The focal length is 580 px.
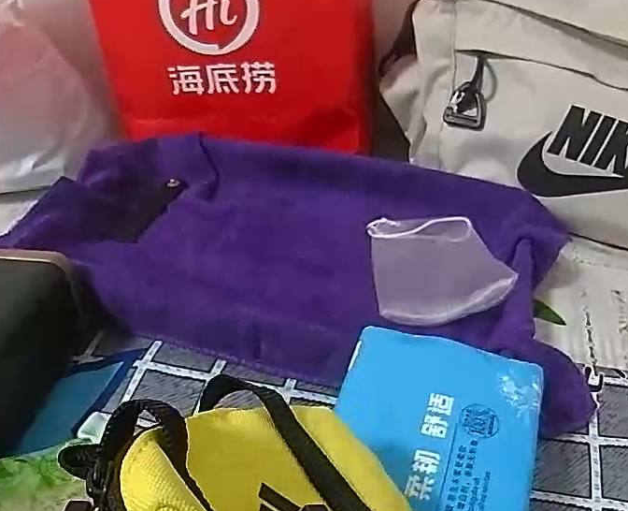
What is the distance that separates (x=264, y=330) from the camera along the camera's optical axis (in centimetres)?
29.9

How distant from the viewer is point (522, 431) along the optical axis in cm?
21.1

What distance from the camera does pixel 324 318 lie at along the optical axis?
342 millimetres

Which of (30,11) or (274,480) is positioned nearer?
(274,480)

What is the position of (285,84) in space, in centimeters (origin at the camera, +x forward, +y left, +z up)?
(46.5, 1.9, 14.2)

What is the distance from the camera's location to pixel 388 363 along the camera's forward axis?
244 mm

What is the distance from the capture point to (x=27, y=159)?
1.583 feet

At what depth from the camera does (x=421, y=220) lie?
0.421m

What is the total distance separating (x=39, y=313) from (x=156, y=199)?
0.654 ft

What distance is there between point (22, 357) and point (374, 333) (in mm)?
182

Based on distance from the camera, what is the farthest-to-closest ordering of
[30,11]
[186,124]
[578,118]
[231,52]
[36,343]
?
[30,11], [186,124], [231,52], [578,118], [36,343]

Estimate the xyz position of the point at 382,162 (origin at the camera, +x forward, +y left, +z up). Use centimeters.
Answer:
(45.5, -5.6, 7.5)

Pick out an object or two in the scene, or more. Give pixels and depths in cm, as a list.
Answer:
- beige Nike bag (597, 128): 39.4 cm
- red paper bag (219, 16): 43.9 cm

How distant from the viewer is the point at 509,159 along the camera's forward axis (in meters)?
0.422

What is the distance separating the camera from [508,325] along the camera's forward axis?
301 millimetres

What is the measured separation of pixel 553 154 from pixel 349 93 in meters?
0.168

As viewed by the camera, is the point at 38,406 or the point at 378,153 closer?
the point at 38,406

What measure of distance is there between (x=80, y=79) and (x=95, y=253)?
21.3 centimetres
